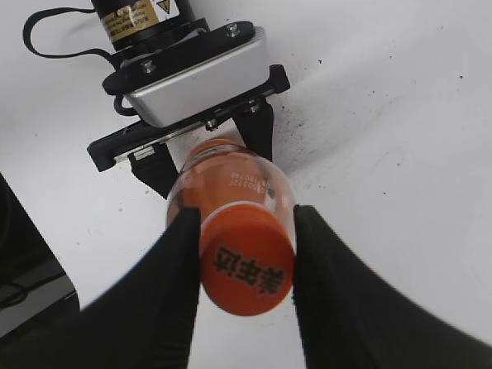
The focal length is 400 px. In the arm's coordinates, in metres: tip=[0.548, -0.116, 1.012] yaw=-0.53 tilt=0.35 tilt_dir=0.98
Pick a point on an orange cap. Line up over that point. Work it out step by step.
Orange cap: pixel (247, 269)
Going straight down, the gripper lands at: (248, 239)
Gap right in the picture ≈ -0.001 m
Gap up in the picture ≈ -0.005 m
Picture right, in the arm's axes = (cos(yaw), sin(yaw)) = (cos(-0.53), sin(-0.53)) = (0.863, -0.506)
Picture up, in the arm's axes = (-sin(yaw), cos(yaw)) = (0.506, 0.863)
Move = gap right × picture right + gap up × picture up = -0.001 × (0.863, -0.506) + (-0.005) × (0.506, 0.863) = (-0.003, -0.004) m
Goal = tip + move = (0.548, -0.116) + (-0.003, -0.004) = (0.545, -0.120) m
Distance to move = √((-0.003)² + (-0.004)²) = 0.005 m
Already lined up (within 0.02 m)? 0.005 < 0.02, so yes
